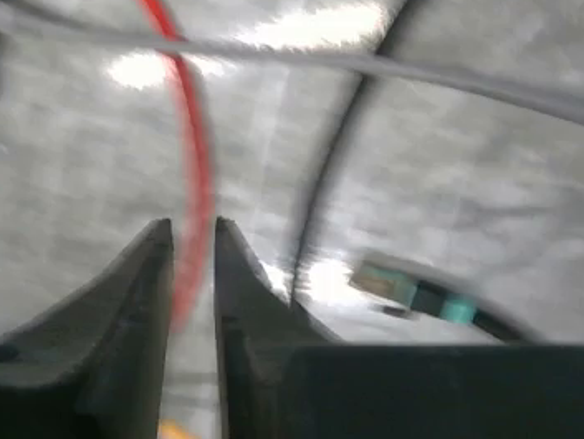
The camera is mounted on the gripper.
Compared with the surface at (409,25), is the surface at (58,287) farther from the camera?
yes

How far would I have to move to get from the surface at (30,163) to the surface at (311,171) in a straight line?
about 14.3cm

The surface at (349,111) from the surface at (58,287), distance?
about 16.8cm

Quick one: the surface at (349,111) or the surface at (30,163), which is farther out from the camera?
the surface at (30,163)

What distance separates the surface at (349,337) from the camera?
about 26.1cm

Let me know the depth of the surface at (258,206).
about 26.4cm

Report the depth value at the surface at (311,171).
about 25.3cm

